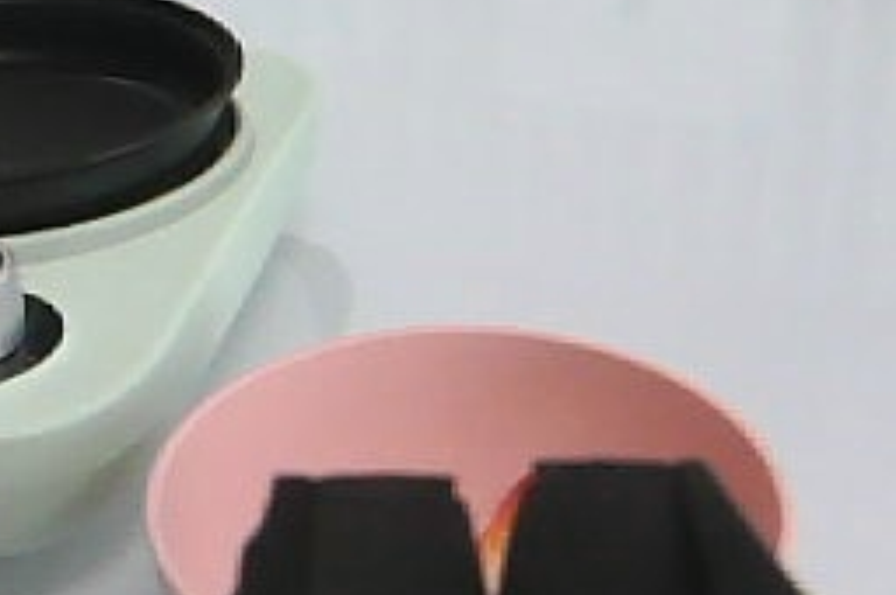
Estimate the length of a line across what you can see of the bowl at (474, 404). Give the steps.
Physical size ≈ 13.4 cm
Opposite edges: (148, 500), (737, 417)
Apparent size = √((737 - 148)² + (500 - 417)²) = 595 px
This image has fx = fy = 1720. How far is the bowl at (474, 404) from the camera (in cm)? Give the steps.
Depth = focal length × physical size / apparent size = 1720 × 13.4 / 595 = 38.7 cm
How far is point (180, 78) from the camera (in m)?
0.561
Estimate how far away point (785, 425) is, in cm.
49.4
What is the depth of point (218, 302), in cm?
45.4
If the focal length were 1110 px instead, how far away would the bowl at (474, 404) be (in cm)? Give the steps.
Depth = focal length × physical size / apparent size = 1110 × 13.4 / 595 = 25.0 cm
